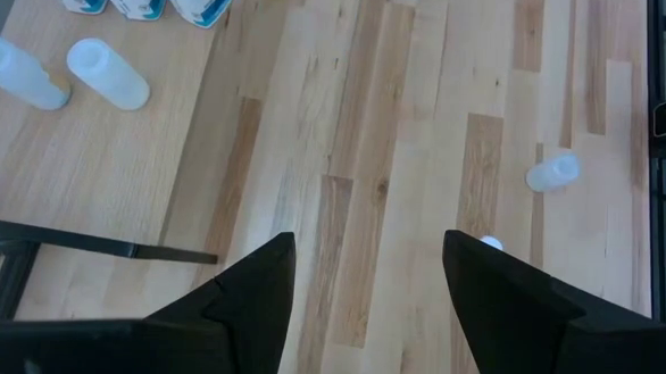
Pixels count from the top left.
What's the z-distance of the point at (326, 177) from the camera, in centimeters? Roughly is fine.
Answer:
That's 46 centimeters.
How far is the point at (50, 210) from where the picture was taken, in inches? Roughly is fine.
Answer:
Estimated at 12 inches.
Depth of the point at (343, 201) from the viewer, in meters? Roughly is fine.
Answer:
The point at (343, 201) sits about 0.45 meters away.
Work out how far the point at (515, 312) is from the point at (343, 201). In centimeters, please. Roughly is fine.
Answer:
Straight line: 38 centimeters.
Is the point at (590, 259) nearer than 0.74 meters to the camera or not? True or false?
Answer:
true
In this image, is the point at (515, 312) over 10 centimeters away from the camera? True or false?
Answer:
false
